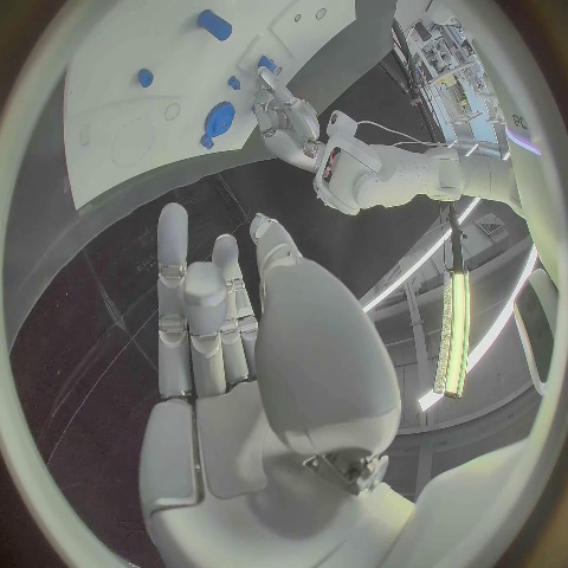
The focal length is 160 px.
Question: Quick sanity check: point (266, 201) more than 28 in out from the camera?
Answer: yes

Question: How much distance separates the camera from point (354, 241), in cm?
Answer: 111.4 cm

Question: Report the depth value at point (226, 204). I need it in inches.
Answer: 40.7 in

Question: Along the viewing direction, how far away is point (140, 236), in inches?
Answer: 23.2 in

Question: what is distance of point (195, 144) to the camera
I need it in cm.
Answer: 23.8 cm

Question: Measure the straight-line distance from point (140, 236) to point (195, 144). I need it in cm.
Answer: 62.9 cm

